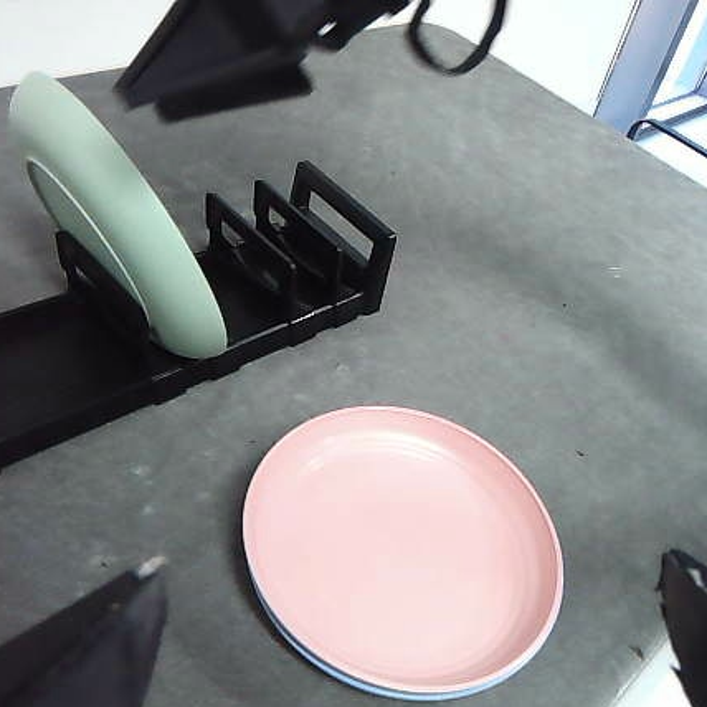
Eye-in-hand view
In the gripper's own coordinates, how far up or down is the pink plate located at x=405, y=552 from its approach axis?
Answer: down by 191 mm
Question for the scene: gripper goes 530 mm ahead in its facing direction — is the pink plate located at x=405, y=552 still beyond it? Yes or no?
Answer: no
